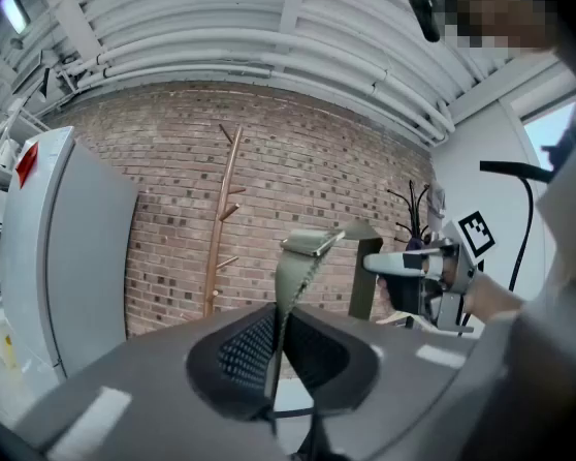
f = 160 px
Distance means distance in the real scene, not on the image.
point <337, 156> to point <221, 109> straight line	36.1 in
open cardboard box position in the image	not in view
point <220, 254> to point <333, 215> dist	28.9 in
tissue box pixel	tissue box not visible
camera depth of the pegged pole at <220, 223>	20.2 in
